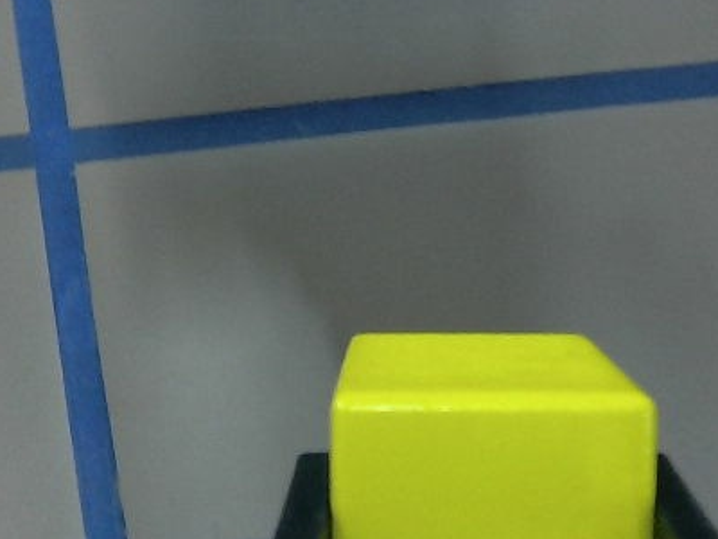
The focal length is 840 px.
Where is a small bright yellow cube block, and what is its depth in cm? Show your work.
Pixel: (492, 455)
Endpoints: (332, 497), (652, 497)
Size in the image = 652 - 332 = 320 px
Physical size ≈ 5.1 cm
Distance from the camera = focal length * physical size / size in the image = 840 * 5.1 / 320 = 13.4 cm
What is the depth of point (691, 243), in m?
0.248
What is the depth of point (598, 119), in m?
0.243
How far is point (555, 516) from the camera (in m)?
0.134
